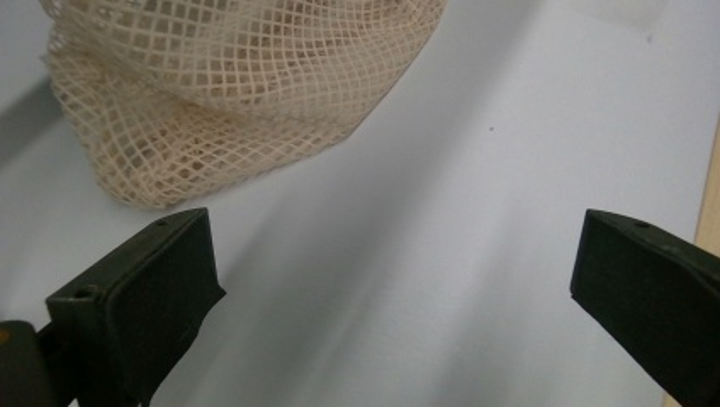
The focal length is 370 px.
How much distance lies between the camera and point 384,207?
0.157 metres

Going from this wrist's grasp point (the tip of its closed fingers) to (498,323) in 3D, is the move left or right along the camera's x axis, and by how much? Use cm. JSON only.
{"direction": "right", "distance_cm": 3.9}

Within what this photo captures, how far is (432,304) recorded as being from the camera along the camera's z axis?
0.444 ft

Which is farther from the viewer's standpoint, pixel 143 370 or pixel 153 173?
pixel 153 173

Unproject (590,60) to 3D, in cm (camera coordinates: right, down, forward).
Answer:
(12.0, -7.4, 18.8)

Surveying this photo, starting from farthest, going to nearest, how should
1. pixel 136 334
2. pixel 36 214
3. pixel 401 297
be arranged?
pixel 36 214, pixel 401 297, pixel 136 334

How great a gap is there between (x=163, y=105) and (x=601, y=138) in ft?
0.640

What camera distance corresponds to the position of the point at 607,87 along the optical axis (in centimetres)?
17.8

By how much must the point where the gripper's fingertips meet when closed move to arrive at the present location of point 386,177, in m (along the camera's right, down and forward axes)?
(0.002, -0.018, 0.051)

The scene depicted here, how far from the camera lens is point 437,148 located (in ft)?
0.555

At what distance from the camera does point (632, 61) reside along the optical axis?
0.607 feet

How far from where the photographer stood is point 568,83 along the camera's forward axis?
18.2 centimetres

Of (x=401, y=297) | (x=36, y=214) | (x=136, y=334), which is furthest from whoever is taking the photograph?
(x=36, y=214)

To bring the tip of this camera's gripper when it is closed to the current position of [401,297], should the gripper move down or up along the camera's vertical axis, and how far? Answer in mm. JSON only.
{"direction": "down", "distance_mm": 29}

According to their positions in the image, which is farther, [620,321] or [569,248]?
[569,248]

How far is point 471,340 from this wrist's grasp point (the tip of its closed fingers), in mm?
53

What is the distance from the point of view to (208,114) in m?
0.164

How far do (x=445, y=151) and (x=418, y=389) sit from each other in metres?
0.099

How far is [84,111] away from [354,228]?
0.408 feet

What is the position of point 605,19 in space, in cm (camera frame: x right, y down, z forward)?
(13.7, -10.2, 20.2)

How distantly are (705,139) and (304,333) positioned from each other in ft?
0.620

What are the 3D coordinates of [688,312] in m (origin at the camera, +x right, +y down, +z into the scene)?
(0.058, 0.019, 0.064)

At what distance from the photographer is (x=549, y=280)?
13.6 cm

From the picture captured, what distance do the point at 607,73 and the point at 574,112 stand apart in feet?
0.110

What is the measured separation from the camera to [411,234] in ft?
0.491

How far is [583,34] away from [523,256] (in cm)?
13.8

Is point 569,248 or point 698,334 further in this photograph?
point 569,248
